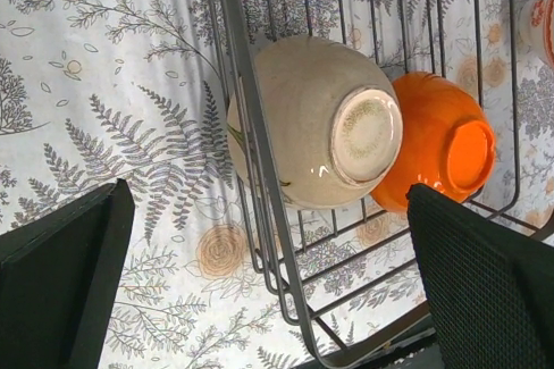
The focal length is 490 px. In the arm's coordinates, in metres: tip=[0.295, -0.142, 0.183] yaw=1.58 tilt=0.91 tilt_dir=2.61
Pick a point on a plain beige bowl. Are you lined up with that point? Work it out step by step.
Plain beige bowl: pixel (318, 122)
Where the gripper would land if lowered straight down: (111, 125)
Gap right in the image ≈ 0.090 m
Gap up in the image ≈ 0.005 m
Image right, in the arm's axes = (cos(yaw), sin(yaw)) = (cos(1.58), sin(1.58)) = (-0.009, 1.000)
Image up, in the arm's axes = (-sin(yaw), cos(yaw)) = (-1.000, -0.009)
Move = gap right * image right + gap up * image up = 0.090 * (-0.009, 1.000) + 0.005 * (-1.000, -0.009) = (-0.006, 0.090) m
Target = tip + move = (0.295, -0.142) + (-0.006, 0.090) = (0.289, -0.052) m
Distance to move = sqrt((-0.006)^2 + 0.090^2) = 0.090 m
Lined up (within 0.02 m)? 0.090 >= 0.02, so no
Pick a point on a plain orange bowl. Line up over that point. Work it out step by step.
Plain orange bowl: pixel (437, 147)
Where the gripper would land if lowered straight down: (111, 125)
Gap right in the image ≈ 0.204 m
Gap up in the image ≈ -0.021 m
Image right, in the arm's axes = (cos(yaw), sin(yaw)) = (cos(1.58), sin(1.58)) = (-0.009, 1.000)
Image up, in the arm's axes = (-sin(yaw), cos(yaw)) = (-1.000, -0.009)
Move = gap right * image right + gap up * image up = 0.204 * (-0.009, 1.000) + (-0.021) * (-1.000, -0.009) = (0.019, 0.204) m
Target = tip + move = (0.295, -0.142) + (0.019, 0.204) = (0.314, 0.062) m
Distance to move = sqrt(0.019^2 + 0.204^2) = 0.205 m
Lined up already (within 0.02 m)? 0.205 >= 0.02, so no
